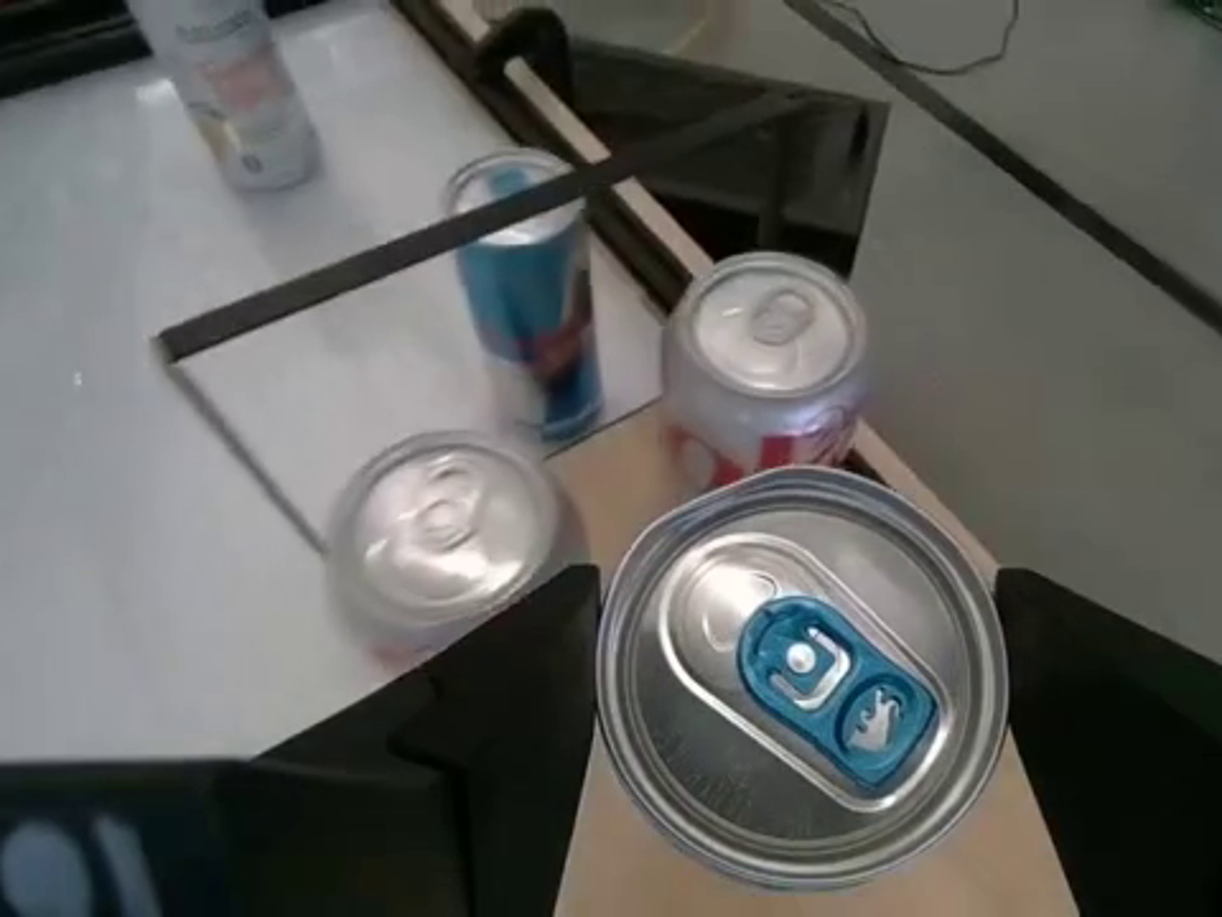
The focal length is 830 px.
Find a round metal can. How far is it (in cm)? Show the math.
Pixel: (767, 327)
Opposite edges: (663, 373), (864, 364)
Size in the image = √((864 - 663)² + (373 - 364)²) = 201 px
Actual size ≈ 5.9 cm
Depth = focal length × actual size / size in the image = 830 × 5.9 / 201 = 24.4 cm
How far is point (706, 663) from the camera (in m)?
0.102
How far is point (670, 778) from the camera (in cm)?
9.8
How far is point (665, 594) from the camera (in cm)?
10.5
